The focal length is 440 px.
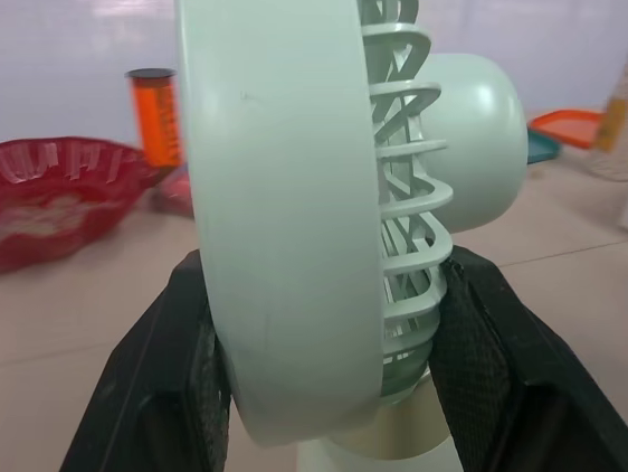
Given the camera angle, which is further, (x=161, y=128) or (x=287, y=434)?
(x=161, y=128)

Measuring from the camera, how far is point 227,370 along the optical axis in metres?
0.069

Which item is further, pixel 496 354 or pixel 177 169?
pixel 177 169

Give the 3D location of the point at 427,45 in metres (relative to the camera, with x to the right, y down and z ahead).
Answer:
(0.020, -0.033, 0.076)

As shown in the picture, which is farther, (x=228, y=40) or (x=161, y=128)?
(x=161, y=128)

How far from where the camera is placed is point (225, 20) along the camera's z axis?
0.061m

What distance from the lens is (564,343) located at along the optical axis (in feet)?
0.212

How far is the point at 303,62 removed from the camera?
0.061 m

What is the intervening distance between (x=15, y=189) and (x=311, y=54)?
0.572m

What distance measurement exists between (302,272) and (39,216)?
49.0 centimetres

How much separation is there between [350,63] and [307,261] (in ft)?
0.093

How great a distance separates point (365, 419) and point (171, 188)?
447 mm

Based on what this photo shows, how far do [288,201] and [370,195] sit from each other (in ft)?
0.037

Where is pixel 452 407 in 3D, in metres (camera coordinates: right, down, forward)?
(0.024, 0.029, 0.076)

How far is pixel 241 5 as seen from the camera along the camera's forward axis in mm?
61

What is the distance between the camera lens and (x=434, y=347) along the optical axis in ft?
0.270

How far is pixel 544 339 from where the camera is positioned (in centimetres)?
6.4

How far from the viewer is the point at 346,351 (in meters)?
0.065

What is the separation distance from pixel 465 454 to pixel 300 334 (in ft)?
0.117

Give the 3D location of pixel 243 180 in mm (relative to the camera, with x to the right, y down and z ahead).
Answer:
(-10, -8, 60)

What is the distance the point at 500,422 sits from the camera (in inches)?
2.48
